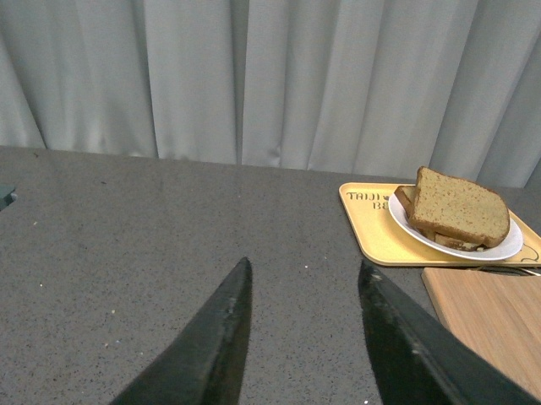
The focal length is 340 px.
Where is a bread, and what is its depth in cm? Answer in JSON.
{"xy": [453, 207], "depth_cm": 52.2}
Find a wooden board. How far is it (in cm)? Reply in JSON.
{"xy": [491, 311], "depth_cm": 41.2}
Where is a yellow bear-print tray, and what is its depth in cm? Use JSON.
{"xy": [385, 244], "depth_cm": 53.4}
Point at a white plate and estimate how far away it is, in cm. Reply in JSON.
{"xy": [511, 245], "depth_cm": 51.1}
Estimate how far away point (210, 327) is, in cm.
7.0
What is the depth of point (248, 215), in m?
0.582
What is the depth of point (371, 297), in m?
0.086
